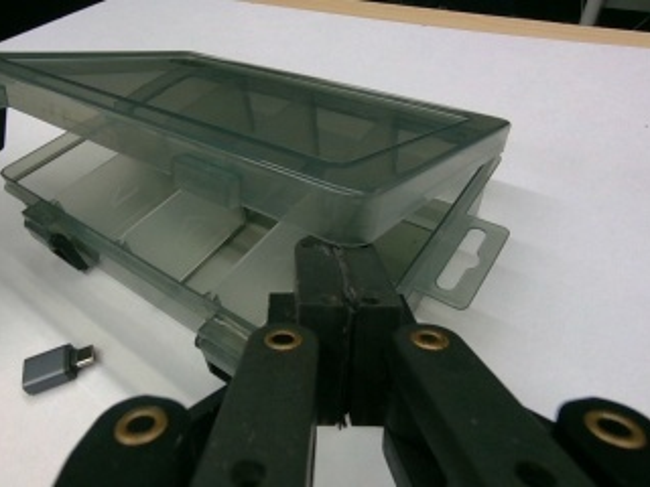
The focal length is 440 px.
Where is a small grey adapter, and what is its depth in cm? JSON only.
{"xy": [53, 366], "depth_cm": 17.0}
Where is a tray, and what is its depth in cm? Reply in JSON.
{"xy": [171, 228], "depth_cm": 18.8}
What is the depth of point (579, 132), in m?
0.247
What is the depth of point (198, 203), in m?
0.195
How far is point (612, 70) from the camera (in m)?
0.289
